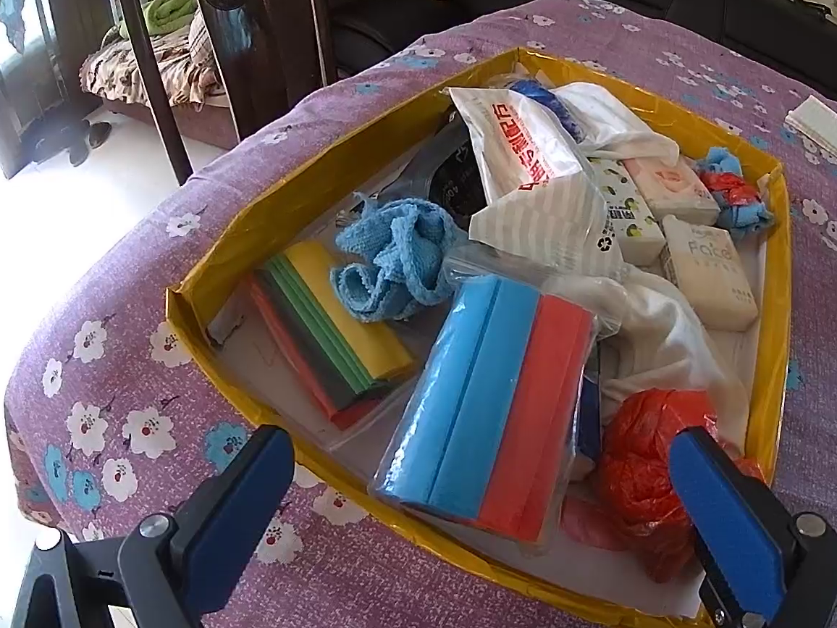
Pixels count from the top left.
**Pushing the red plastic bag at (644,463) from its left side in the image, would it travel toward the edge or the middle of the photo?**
the edge

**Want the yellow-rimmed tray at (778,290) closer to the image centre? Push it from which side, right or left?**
right

